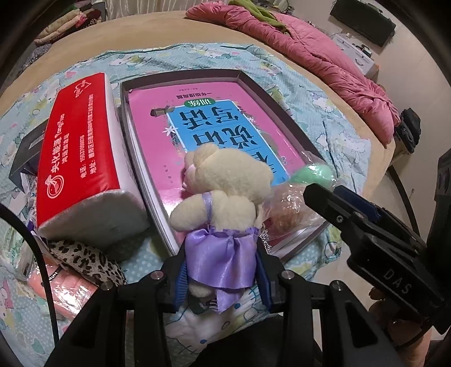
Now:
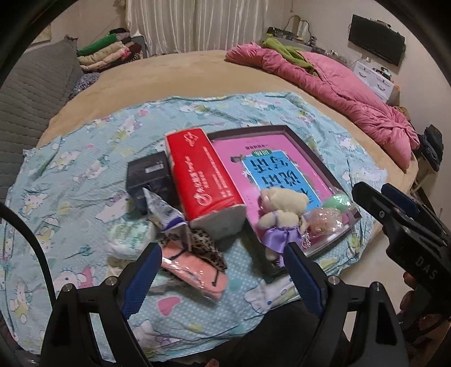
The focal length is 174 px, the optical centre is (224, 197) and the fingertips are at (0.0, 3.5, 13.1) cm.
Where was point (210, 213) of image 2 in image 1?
[59, 213]
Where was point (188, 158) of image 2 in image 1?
[63, 116]
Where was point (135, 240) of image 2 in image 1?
[13, 252]
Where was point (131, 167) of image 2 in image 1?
[23, 143]
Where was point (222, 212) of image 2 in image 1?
[78, 209]
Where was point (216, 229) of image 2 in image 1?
[93, 233]
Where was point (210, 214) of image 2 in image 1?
[59, 215]
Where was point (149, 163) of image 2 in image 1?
[37, 134]
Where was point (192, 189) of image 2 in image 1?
[47, 168]
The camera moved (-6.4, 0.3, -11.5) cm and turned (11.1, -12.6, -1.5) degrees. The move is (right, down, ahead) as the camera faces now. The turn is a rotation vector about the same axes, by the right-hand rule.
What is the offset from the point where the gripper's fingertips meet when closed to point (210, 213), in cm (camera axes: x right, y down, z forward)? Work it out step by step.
Match in image 1: (59, 213)
Lens distortion: too large to triangulate
Estimated depth ≈ 19.6 cm
Right of the camera = (x − centre x) × depth ÷ focal length = (210 − 224) × 19.6 ÷ 174 = -1.6 cm
Down from the camera = (y − centre y) × depth ÷ focal length = (213 − 197) × 19.6 ÷ 174 = 1.8 cm
From the fingertips = (right, down, depth) − fingertips = (-1.6, 1.8, 19.6) − (0.0, 3.5, 13.1) = (-1.6, -1.7, 6.5) cm
Is that point where the fingertips would close? no
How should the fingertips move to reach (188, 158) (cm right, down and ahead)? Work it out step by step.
Match in image 1: (63, 116)
Lens distortion: too large to triangulate
Estimated depth ≈ 24.5 cm
Right of the camera = (x − centre x) × depth ÷ focal length = (188 − 224) × 24.5 ÷ 174 = -5.1 cm
Down from the camera = (y − centre y) × depth ÷ focal length = (158 − 197) × 24.5 ÷ 174 = -5.5 cm
From the fingertips = (right, down, depth) − fingertips = (-5.1, -5.5, 24.5) − (0.0, 3.5, 13.1) = (-5.1, -9.0, 11.4) cm
Is that point where the fingertips would close? no
